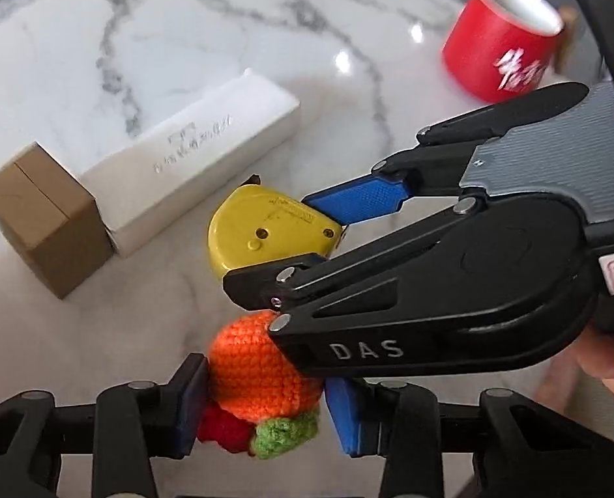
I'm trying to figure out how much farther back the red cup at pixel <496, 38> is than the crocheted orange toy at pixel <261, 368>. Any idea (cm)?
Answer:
21.7
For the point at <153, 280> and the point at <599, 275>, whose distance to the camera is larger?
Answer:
point at <153, 280>
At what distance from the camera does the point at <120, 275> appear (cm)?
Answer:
26.7
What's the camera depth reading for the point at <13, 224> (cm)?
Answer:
20.8
